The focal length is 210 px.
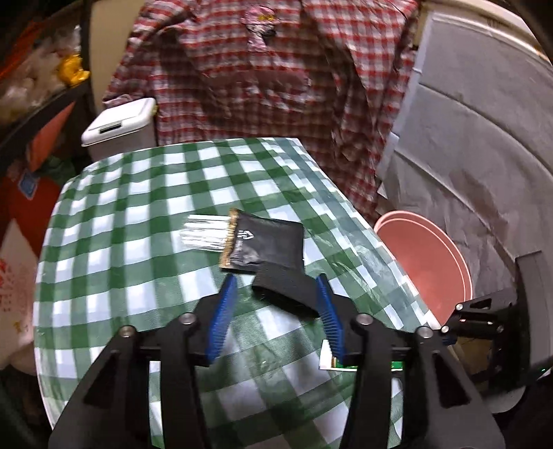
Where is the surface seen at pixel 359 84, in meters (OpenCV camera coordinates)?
(0.199, -0.340, 0.404)

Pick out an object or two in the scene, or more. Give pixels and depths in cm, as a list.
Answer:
- black foil sachet [266,241]: 22.1 cm

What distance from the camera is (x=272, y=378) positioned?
141mm

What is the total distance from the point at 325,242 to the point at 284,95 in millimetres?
478

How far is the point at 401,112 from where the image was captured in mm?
408

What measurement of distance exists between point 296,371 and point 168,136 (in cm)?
70.5

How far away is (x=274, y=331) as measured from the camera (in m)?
0.171

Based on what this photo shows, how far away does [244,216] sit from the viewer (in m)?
0.232

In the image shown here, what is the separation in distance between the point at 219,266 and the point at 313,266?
98 millimetres

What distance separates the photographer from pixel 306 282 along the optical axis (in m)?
0.169

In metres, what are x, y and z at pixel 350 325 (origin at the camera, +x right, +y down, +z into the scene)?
(0.030, 0.041, 0.077)

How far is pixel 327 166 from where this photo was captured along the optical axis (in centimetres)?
67.4

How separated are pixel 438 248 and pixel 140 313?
1.719 feet

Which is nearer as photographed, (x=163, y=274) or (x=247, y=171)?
(x=163, y=274)

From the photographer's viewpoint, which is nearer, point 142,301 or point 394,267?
point 142,301

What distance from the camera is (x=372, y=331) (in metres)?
0.068

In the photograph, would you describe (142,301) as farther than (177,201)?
No

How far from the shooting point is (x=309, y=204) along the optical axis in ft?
0.941
